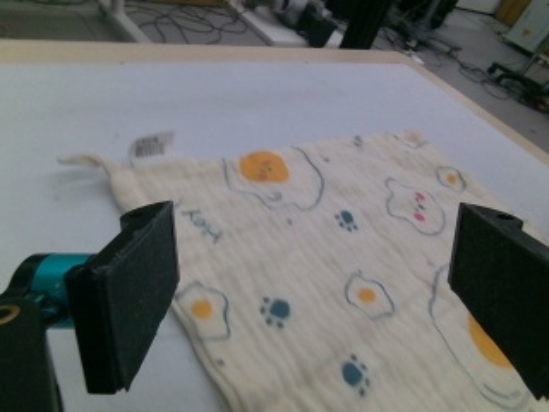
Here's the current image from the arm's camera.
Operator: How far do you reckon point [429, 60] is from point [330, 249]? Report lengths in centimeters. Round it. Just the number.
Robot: 311
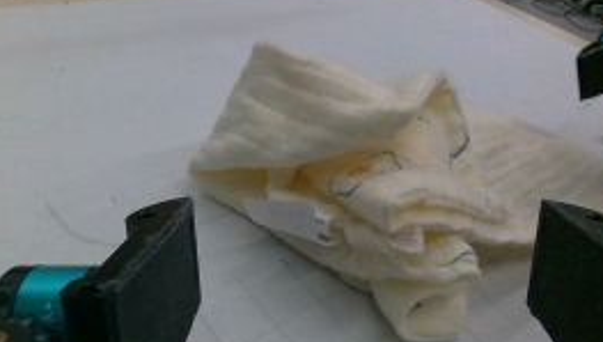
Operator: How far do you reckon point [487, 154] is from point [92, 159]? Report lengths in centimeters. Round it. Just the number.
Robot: 18
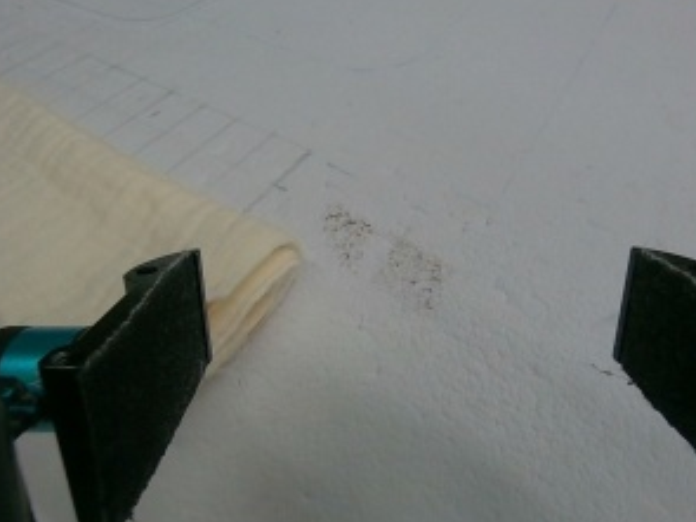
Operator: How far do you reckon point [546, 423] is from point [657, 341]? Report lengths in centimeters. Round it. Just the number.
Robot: 6
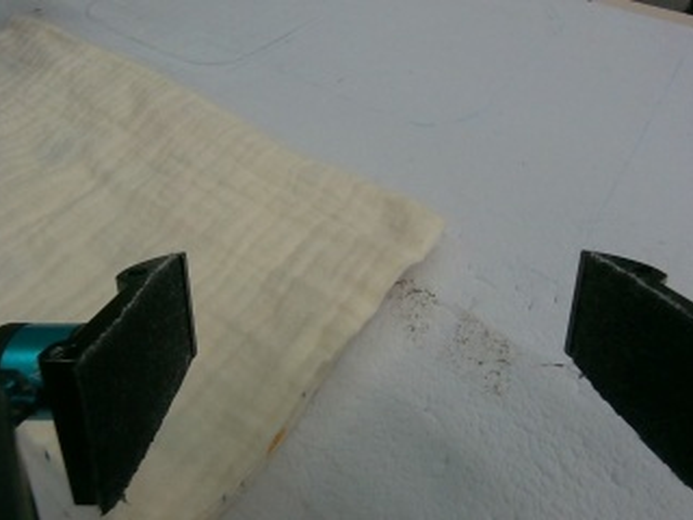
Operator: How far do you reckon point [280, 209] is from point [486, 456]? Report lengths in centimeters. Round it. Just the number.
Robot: 12
